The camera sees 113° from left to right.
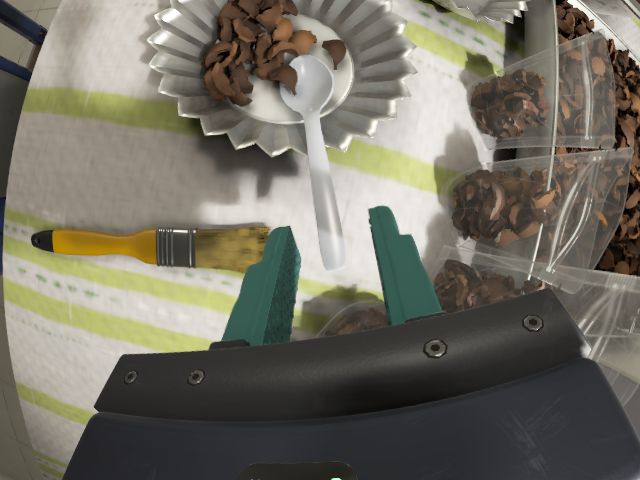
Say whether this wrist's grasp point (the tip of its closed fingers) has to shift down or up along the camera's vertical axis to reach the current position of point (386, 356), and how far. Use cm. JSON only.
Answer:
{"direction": "down", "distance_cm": 2.4}

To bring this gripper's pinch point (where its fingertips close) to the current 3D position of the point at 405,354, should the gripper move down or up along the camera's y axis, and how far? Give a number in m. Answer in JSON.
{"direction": "down", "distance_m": 0.024}

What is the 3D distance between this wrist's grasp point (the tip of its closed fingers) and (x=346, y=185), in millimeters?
77

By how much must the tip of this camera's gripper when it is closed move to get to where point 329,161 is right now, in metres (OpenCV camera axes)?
(0.000, -0.051, 0.064)

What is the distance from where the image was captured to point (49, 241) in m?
0.185

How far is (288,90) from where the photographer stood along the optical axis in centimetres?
19.6

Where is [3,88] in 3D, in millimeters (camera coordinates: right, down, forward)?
(-337, -161, 200)

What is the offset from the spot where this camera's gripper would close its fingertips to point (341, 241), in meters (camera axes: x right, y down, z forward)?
(0.004, 0.003, 0.004)

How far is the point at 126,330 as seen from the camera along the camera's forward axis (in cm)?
21.1

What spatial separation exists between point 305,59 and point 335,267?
146mm

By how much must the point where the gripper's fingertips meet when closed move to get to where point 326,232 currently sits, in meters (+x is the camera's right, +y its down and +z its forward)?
(-0.003, -0.001, 0.006)

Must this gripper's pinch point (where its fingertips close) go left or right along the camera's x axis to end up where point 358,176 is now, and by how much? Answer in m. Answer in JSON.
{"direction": "right", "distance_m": 0.020}

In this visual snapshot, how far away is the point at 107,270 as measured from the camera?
0.203 m

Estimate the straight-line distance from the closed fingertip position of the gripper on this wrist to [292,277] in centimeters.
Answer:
3.1

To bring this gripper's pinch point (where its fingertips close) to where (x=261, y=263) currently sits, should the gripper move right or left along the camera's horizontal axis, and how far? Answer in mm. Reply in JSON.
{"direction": "left", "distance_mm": 29}

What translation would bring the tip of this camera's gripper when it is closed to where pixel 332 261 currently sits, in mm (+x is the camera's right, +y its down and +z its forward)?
(0, 13, 2)

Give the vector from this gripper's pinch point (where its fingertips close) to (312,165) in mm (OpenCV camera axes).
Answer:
(-10, -37, 16)

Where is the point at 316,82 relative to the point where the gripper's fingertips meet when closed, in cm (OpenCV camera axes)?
(-0.9, -10.1, 4.4)
